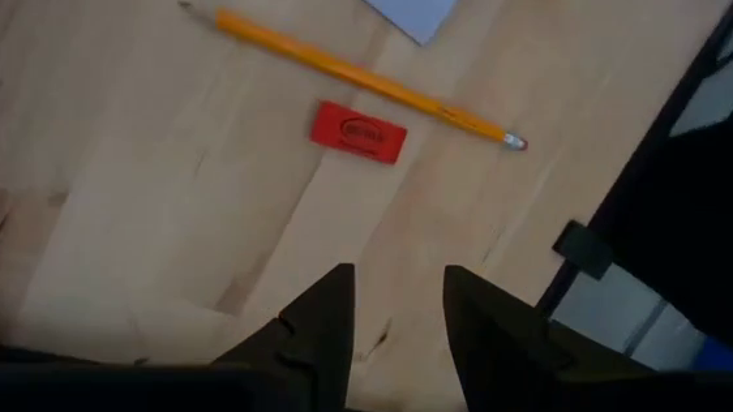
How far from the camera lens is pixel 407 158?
0.225m

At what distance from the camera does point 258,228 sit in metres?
0.209

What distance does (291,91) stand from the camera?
0.192m

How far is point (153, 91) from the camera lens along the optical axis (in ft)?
0.567

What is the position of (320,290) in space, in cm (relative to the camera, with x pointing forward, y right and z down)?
(8.6, -0.9, 1.7)

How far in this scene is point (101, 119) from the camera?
169 millimetres

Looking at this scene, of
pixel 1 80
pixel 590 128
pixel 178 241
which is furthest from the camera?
pixel 590 128

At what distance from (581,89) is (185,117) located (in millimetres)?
218

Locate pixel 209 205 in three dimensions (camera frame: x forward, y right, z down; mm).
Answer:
(196, -73, 0)

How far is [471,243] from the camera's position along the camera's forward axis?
260 mm

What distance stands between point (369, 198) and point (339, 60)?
0.072m

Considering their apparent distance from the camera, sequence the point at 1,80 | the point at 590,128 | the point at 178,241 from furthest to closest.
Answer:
the point at 590,128 > the point at 178,241 > the point at 1,80

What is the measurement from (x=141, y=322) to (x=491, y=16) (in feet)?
0.755

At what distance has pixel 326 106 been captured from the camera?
0.638 ft

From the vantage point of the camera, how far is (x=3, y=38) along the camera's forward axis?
151 mm

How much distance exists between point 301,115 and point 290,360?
0.155 metres

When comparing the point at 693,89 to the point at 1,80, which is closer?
the point at 1,80

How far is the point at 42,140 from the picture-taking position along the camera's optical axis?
0.165 metres

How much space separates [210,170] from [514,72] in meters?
0.165

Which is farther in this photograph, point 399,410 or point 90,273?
point 399,410

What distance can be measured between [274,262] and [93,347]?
9.4cm

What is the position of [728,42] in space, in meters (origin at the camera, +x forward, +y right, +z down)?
(0.278, 0.238, -0.108)

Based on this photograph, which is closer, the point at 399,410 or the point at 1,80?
the point at 1,80
